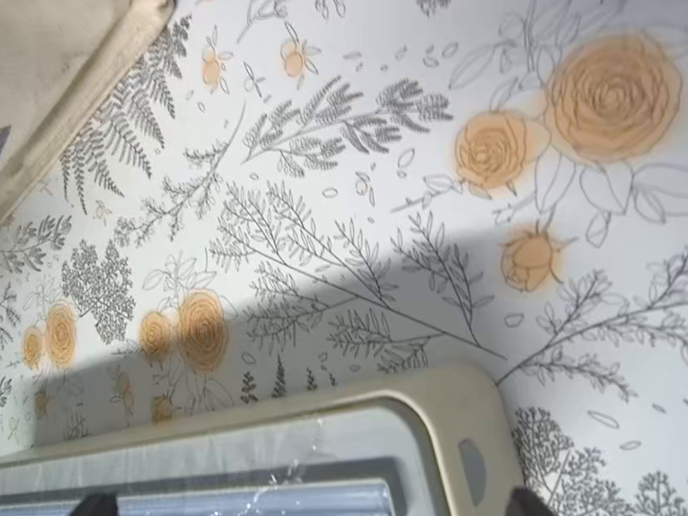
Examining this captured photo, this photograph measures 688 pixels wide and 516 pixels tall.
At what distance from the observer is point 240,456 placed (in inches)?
7.74

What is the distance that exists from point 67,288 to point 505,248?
30.0 centimetres

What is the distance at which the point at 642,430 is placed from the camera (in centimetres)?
18.8

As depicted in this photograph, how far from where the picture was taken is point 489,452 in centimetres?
18.7

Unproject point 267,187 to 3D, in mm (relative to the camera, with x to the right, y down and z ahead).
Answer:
(-39, -33, 270)

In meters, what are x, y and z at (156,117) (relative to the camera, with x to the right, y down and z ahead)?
(-0.112, -0.078, 0.315)

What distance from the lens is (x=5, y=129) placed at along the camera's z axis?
296 mm

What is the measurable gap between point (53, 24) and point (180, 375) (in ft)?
0.634

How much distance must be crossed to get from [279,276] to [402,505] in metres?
0.125

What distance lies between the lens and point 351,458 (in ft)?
0.567

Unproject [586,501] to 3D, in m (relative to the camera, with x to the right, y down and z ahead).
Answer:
(0.079, 0.074, 0.198)

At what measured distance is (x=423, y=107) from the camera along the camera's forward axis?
0.223 metres

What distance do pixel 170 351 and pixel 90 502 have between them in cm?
23.1

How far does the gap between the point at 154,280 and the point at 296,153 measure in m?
0.123

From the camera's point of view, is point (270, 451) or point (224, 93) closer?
point (270, 451)

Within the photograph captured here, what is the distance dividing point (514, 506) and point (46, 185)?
1.277 ft

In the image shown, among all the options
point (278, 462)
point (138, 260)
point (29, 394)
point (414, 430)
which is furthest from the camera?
point (29, 394)

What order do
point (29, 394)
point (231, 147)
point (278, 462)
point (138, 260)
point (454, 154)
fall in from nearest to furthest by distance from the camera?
point (278, 462) → point (454, 154) → point (231, 147) → point (138, 260) → point (29, 394)

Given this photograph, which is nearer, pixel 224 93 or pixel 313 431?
pixel 313 431

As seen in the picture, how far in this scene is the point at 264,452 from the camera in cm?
19.0

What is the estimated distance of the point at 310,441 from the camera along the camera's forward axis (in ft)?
0.594

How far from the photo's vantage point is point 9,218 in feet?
1.372
